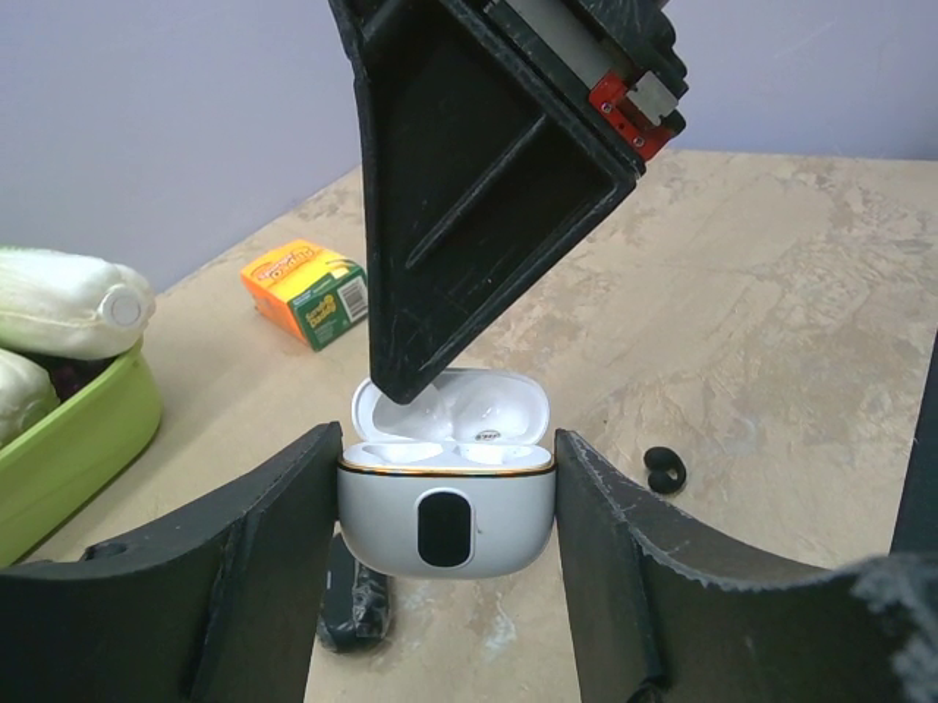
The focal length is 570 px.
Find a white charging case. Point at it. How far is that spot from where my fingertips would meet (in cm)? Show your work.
Where the fingertips would meet: at (446, 450), depth ≈ 14.8 cm
White charging case: at (447, 482), depth ≈ 12.8 cm
Forward = object depth - fingertip depth = 12.8 - 14.8 = -2.0 cm
Right of the fingertips ≈ 0.1 cm
Down from the fingertips ≈ 0.4 cm
Straight-line distance = √(forward² + right² + down²) = √((-2.0)² + 0.1² + 0.4²) = 2.0 cm
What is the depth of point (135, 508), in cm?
39.2
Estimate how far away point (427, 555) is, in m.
0.129
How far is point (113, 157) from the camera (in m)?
0.586
